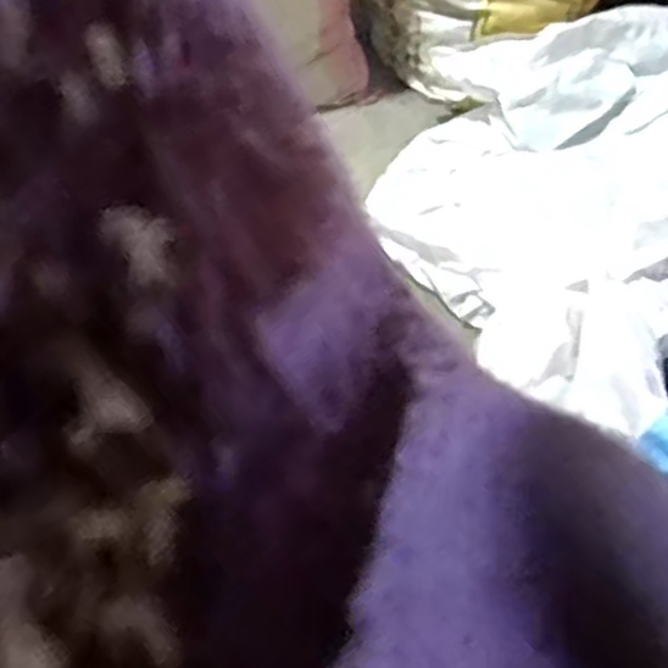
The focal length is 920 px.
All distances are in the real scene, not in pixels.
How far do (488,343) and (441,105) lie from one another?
50.7cm

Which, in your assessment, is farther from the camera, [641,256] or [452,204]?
[452,204]

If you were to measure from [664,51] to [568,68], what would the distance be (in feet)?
0.53

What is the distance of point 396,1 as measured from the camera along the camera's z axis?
1.46m

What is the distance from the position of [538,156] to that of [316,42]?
0.39 m

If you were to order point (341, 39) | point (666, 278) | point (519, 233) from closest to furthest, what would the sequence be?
1. point (666, 278)
2. point (519, 233)
3. point (341, 39)

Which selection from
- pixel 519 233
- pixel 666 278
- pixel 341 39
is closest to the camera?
pixel 666 278

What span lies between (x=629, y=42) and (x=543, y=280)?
47.7cm

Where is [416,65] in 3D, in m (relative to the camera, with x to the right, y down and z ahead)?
(0.136, -0.442, 1.497)

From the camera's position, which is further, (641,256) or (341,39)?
(341,39)

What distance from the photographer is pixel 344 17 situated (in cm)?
146.4

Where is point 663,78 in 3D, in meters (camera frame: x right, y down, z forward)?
(0.510, -0.395, 1.419)

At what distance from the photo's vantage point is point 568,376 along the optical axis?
110.1 cm

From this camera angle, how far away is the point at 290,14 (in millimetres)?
1324

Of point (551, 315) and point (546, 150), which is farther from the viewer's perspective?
point (546, 150)

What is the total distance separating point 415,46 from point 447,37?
6.2 centimetres

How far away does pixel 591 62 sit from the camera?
1.40 metres

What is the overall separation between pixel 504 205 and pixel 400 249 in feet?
0.62

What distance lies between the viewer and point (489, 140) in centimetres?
140.3

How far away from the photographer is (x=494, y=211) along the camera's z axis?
1.34 meters

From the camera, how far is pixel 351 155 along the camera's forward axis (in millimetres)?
1471

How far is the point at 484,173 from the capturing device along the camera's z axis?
1.38 metres

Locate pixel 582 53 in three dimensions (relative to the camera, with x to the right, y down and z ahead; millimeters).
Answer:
(378, -428, 1391)
